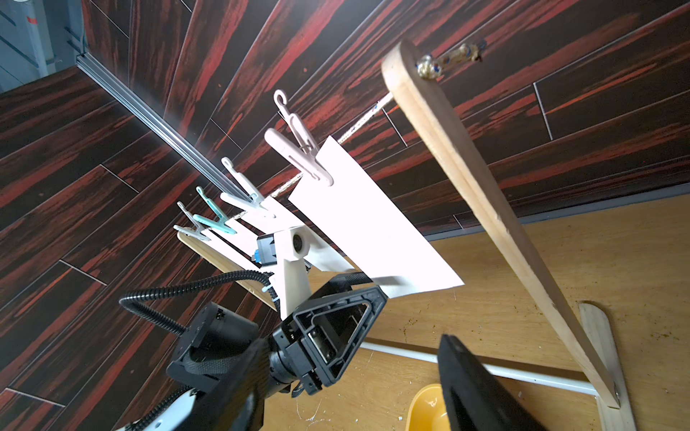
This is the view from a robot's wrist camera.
Could you estimate how far the end postcard at pixel (373, 231) is from the camera? I need it in cm. Return JSON.
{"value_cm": 21.5}
Is the clothespin at pixel (298, 152) nearer to the point the photo was taken from than pixel (469, 321)? Return JSON.
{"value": true}
Between the clothespin at pixel (298, 152) and the end postcard at pixel (373, 231), what's the distance? I need it in cm. Return JSON.
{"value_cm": 9.0}
Say whether pixel (197, 337) sits closer to the lens than pixel (405, 176) does. Return JSON.
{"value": true}
How far into the scene is pixel (141, 219), counting from the camera? I need it in cm. Return JSON.
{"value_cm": 73.8}
Compare the depth of pixel (597, 403) and pixel (95, 203). Which is farther? Return JSON.
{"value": "pixel (95, 203)"}
